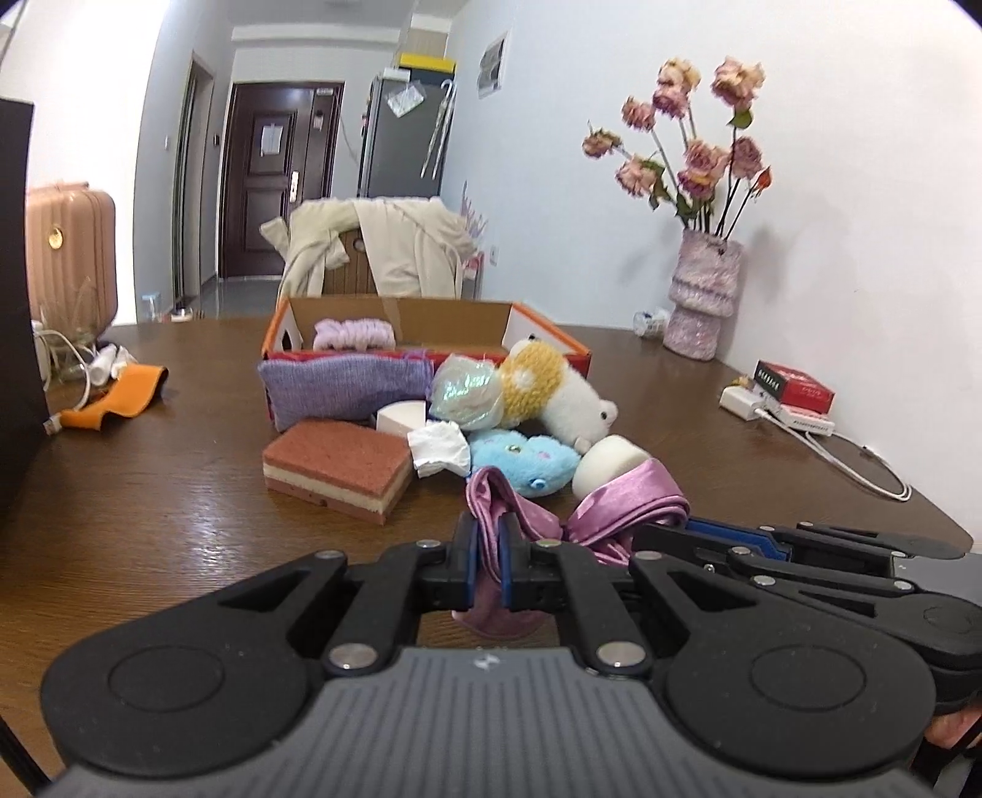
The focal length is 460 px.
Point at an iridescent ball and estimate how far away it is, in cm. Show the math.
Location: (467, 390)
Opposite edges: (431, 387), (502, 400)
Size in the image = √((502 − 431)² + (400 − 387)²) = 72 px
True size ≈ 5.4 cm
Depth = focal length × true size ÷ size in the image = 460 × 5.4 ÷ 72 = 34.5 cm
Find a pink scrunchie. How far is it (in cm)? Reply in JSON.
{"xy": [352, 334], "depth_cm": 52.3}
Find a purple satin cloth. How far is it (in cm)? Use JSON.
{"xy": [619, 497], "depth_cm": 18.5}
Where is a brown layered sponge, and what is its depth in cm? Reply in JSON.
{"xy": [338, 467], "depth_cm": 28.9}
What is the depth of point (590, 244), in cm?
124.5
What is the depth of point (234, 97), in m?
3.15
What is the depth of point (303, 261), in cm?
105.7
